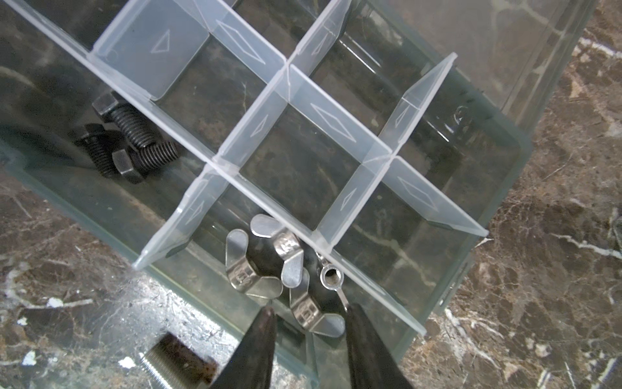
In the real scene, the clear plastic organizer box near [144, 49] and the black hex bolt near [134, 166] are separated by 6.4 cm, point to point.
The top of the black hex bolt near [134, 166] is 2.4 cm above the countertop.
